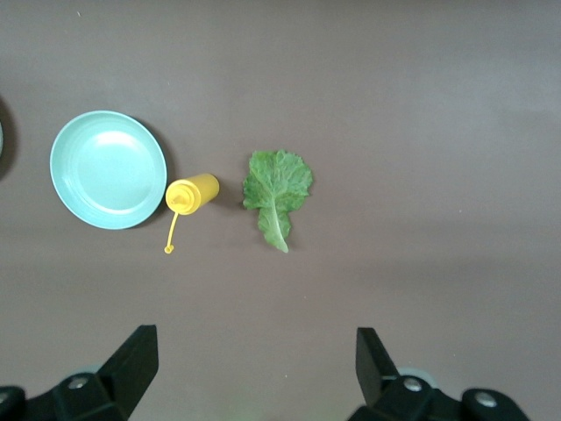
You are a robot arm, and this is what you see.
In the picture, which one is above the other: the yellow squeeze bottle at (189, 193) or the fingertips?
the yellow squeeze bottle at (189, 193)
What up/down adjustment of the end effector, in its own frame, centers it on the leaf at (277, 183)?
up 5.9 cm
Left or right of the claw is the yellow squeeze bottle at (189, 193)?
left
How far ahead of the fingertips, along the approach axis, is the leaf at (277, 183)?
approx. 41.4 cm
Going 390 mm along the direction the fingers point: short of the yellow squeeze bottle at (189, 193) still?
no
